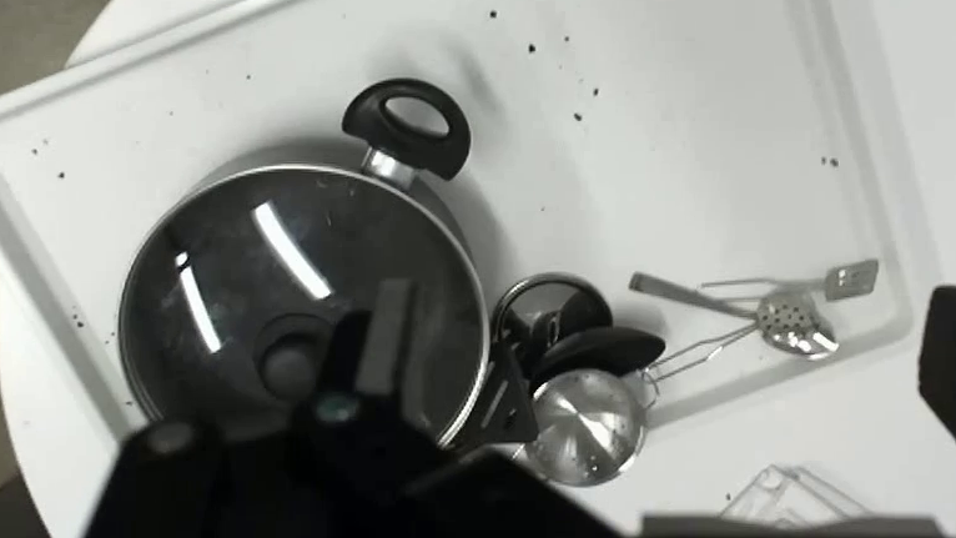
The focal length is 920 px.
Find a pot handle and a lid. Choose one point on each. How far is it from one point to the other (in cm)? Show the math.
Pot handle: pixel (371, 117), depth: about 58.1 cm
Lid: pixel (246, 286), depth: about 64.9 cm
Offset across the image: about 14.9 cm
Depth offset = 64.9 - 58.1 = 6.8 cm
Distance = sqrt(offset across the image^2 + depth offset^2) = sqrt(14.9^2 + 6.8^2) = 16.4 cm
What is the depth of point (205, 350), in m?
0.661
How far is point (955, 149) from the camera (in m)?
0.697
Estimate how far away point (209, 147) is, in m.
0.696
